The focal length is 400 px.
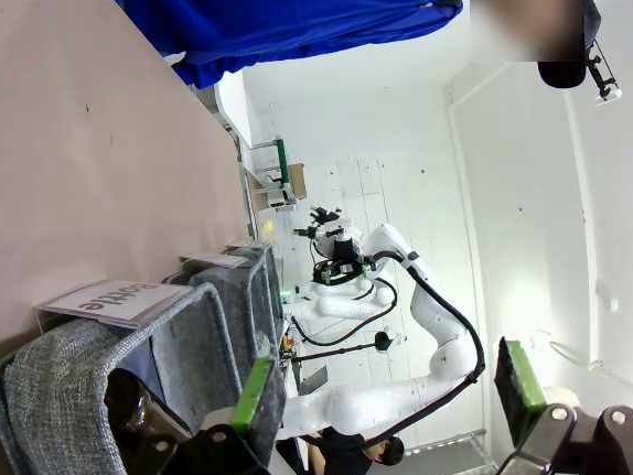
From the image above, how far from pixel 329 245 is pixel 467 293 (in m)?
3.02

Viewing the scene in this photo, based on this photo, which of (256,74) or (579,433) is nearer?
(579,433)

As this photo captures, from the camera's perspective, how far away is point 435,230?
3709mm

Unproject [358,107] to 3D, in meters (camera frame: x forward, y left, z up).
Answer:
(3.740, -0.410, 1.268)

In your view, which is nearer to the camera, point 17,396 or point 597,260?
point 17,396

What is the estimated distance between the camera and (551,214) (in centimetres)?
234.4

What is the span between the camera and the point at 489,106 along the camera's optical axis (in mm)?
2931

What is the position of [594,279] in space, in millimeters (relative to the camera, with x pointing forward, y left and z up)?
(1960, -1651, -236)

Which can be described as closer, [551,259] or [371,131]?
[551,259]

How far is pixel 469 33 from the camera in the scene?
2.60 metres

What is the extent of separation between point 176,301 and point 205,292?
12.3 centimetres

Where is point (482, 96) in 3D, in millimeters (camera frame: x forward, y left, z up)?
(2997, -1375, 1185)

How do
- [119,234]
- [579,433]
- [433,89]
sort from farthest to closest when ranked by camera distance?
[433,89]
[119,234]
[579,433]

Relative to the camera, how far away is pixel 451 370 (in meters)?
0.99

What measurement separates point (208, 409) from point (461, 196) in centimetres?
366.0

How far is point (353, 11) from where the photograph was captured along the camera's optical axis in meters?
0.56

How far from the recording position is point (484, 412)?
3.66m

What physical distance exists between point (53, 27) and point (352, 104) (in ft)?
12.15

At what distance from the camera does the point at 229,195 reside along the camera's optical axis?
1023 millimetres

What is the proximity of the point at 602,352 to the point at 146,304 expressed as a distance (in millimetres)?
2545

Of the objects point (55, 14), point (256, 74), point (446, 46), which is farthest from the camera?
point (256, 74)

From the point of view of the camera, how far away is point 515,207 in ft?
9.26

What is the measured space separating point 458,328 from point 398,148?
294.6 centimetres
